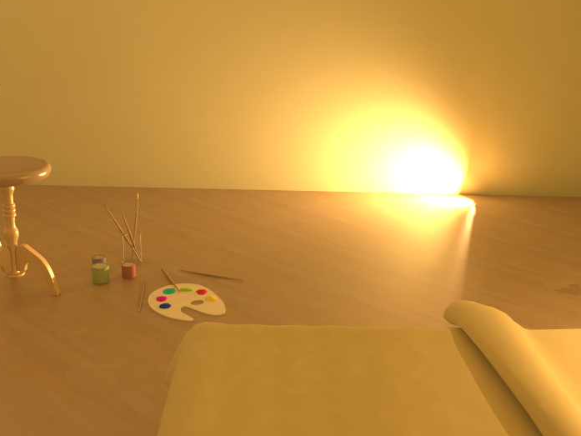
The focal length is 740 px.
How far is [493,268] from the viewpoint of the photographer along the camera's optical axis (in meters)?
3.56

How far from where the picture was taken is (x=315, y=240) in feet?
12.7

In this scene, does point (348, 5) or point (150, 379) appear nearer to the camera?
point (150, 379)

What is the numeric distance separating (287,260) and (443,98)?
1.71 metres

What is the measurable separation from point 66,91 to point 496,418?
369 cm

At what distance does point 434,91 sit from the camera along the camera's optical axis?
4.59 metres

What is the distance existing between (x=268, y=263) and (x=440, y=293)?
83 cm

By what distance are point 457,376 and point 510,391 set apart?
0.41 ft

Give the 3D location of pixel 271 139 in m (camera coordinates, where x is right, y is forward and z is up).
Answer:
(-0.12, 4.66, 0.49)

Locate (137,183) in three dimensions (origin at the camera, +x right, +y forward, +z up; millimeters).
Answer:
(-973, 4732, 218)

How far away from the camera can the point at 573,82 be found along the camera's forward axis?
4.60m

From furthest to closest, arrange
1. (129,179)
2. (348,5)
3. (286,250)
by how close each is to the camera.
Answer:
(129,179)
(348,5)
(286,250)

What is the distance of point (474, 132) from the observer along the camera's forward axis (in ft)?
15.4

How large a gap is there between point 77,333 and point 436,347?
1.50m

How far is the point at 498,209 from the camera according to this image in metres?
4.50

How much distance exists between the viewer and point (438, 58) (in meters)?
4.53

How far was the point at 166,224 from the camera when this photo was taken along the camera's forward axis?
13.3 ft

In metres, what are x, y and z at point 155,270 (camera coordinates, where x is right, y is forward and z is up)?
(-0.62, 3.41, -0.24)

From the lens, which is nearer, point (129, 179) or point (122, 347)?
point (122, 347)

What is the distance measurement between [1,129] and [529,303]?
10.8 feet

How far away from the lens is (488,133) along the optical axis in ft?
15.4

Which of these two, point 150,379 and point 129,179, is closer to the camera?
point 150,379

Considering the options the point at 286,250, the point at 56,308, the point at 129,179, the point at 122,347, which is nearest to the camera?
the point at 122,347
